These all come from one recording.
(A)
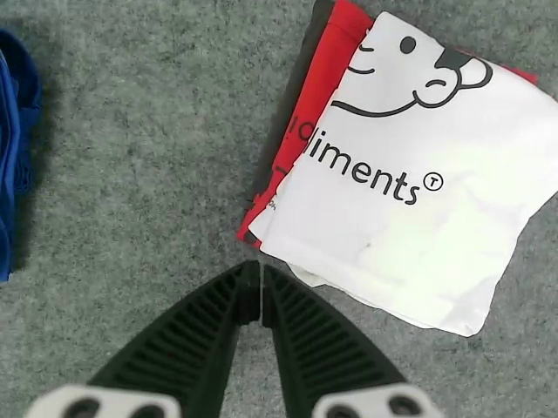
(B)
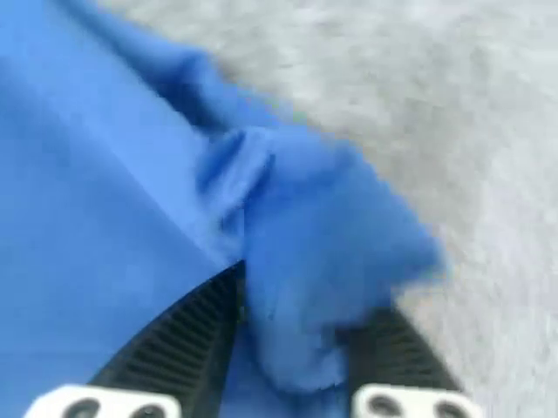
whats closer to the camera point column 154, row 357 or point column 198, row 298 point column 154, row 357
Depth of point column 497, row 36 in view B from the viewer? 15.8 centimeters
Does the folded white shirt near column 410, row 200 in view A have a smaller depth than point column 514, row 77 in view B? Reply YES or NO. NO
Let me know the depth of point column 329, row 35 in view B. 13.7 centimeters
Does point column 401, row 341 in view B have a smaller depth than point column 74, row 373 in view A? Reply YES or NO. YES
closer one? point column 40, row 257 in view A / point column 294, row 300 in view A point column 294, row 300 in view A
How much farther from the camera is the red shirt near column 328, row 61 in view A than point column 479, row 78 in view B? 8.8 centimeters
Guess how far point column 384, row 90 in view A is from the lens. 23.9 centimeters
